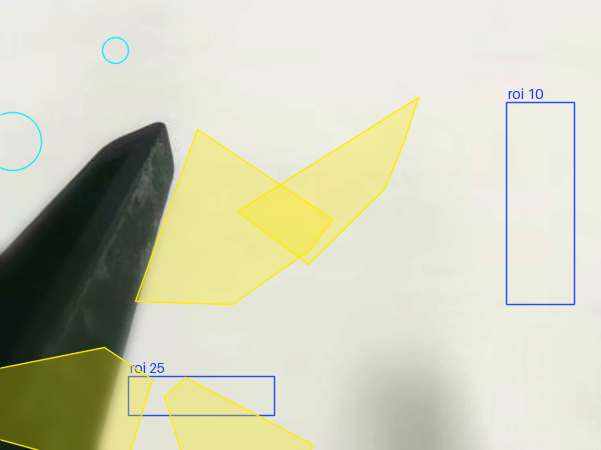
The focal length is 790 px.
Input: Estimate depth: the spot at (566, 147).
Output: 30.8 cm
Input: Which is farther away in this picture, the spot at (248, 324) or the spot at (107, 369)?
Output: The spot at (248, 324)
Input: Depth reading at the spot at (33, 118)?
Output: 33.7 cm
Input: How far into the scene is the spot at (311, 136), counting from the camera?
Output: 32.0 cm
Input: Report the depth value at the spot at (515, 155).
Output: 30.6 cm
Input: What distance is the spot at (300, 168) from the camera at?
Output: 30.8 cm
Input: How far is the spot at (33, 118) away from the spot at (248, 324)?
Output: 14.5 cm
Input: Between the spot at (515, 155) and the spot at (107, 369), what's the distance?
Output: 23.2 cm
